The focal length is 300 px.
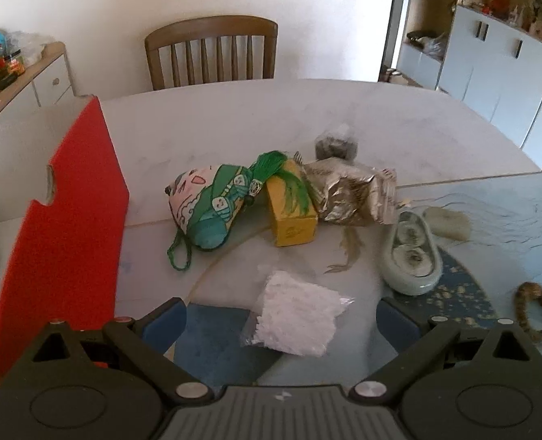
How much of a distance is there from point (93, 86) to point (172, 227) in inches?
40.18

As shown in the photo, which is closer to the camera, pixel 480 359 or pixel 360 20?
pixel 480 359

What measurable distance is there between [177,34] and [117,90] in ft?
1.07

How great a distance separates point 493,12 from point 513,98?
803mm

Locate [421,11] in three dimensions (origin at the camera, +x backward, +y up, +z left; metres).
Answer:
(-2.134, 2.003, -1.407)

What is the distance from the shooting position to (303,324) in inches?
7.02

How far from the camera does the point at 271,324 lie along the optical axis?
17.8 centimetres

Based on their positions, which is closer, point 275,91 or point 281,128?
point 281,128

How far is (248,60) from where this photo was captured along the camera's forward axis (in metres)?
0.97

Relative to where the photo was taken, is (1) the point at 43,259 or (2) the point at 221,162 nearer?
(1) the point at 43,259

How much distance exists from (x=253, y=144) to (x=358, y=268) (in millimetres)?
184

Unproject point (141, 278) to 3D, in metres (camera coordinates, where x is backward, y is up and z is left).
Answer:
(-0.209, -0.043, 0.096)

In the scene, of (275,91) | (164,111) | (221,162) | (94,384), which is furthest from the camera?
(275,91)

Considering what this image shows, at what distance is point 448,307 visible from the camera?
19.4 cm

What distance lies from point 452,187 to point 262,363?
271mm

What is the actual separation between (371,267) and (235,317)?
0.11 m

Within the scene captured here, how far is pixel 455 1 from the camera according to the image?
1.61 m

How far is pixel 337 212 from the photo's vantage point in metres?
0.24

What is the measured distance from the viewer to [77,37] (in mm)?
762

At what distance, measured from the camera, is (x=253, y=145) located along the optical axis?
328mm

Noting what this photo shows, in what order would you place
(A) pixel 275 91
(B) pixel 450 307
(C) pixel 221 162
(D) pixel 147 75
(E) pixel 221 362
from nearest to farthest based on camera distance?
(E) pixel 221 362 → (B) pixel 450 307 → (C) pixel 221 162 → (A) pixel 275 91 → (D) pixel 147 75

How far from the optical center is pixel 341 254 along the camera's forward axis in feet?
0.75

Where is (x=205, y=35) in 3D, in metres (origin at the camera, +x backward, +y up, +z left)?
(-0.856, 0.609, 0.220)
